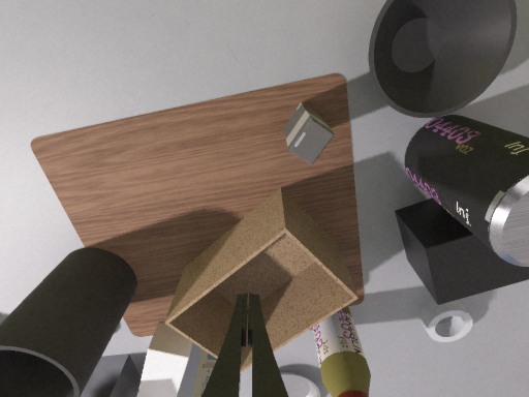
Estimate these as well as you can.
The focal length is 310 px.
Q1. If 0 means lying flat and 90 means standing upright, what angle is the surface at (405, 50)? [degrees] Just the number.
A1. 0

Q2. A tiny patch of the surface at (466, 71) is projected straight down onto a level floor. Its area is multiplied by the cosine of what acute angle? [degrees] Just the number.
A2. 56

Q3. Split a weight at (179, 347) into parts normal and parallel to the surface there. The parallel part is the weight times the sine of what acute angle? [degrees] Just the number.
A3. 90

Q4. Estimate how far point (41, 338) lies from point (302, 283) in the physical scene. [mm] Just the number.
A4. 216

